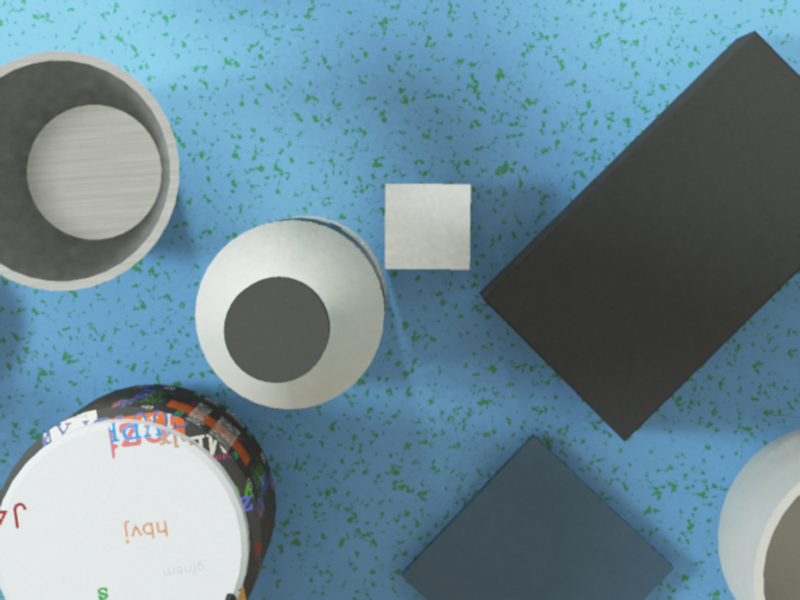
the cube at pixel (427,226) further than 0.4 m from cam -> Yes
the box at pixel (668,241) further than 0.6 m from cam -> Yes
the tile at pixel (537,541) further than 0.6 m from cam -> Yes
the point at (593,284) further than 1.4 m from cam -> No
the cup at pixel (80,170) further than 0.55 m from cam -> Yes
the point at (478,496) further than 0.8 m from cam -> Yes
The cup at pixel (80,170) to the tile at pixel (537,541), how far (metres)? Round it. -> That's roughly 0.22 m.
Quick sanity check: the point at (448,487) more than 2 m out from the camera? -> No
